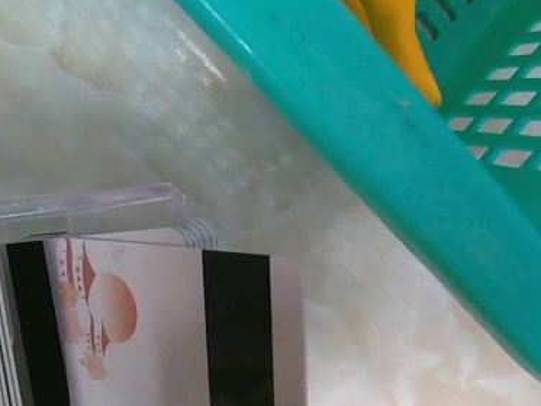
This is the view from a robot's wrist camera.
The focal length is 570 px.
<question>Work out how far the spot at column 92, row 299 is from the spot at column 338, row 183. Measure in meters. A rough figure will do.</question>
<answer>Around 0.10 m.</answer>
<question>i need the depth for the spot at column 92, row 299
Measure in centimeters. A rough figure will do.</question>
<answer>Around 10 cm.</answer>
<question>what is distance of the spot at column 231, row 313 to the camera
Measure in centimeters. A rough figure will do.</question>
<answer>Around 9 cm.</answer>
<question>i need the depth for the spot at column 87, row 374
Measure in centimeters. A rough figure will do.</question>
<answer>Around 10 cm.</answer>
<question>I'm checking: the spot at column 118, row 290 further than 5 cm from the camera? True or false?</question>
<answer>True.</answer>
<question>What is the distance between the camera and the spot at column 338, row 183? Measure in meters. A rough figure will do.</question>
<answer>Around 0.18 m.</answer>
